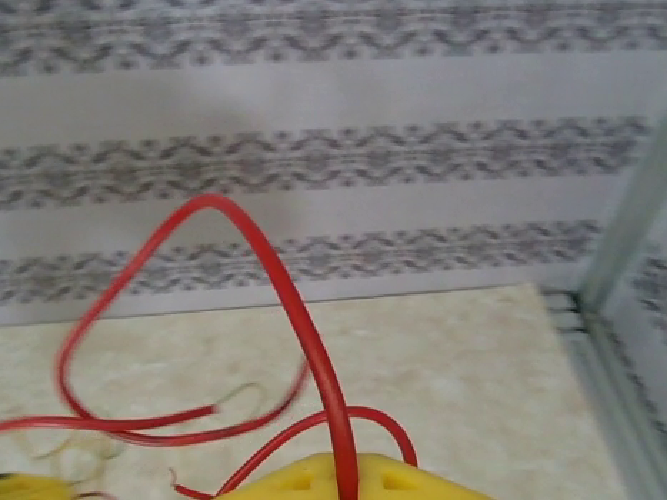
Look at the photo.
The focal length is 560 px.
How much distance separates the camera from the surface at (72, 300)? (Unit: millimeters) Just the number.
630

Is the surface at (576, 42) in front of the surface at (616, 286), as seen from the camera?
yes

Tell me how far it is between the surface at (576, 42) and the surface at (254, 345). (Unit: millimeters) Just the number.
434

